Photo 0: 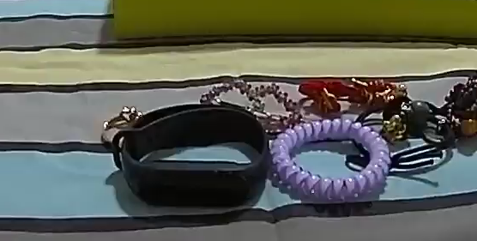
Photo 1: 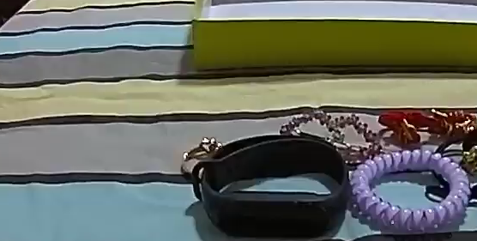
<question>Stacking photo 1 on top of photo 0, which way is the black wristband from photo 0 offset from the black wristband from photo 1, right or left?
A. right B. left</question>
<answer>B.</answer>
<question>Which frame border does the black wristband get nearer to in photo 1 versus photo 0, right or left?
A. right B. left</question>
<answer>A.</answer>
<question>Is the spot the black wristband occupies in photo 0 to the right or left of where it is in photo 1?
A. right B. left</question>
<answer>B.</answer>
